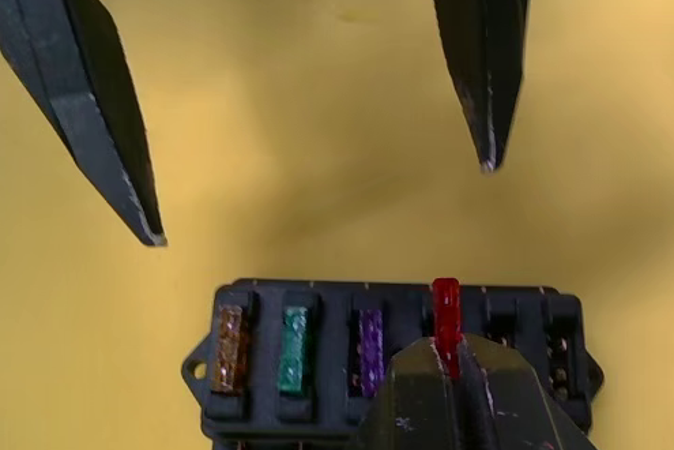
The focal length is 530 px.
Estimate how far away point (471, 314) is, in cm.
13.5
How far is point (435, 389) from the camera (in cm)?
7.3
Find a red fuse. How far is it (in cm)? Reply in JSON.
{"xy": [447, 289], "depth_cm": 11.0}
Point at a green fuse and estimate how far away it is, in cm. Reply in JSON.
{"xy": [296, 322], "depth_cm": 12.6}
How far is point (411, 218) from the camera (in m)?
0.158
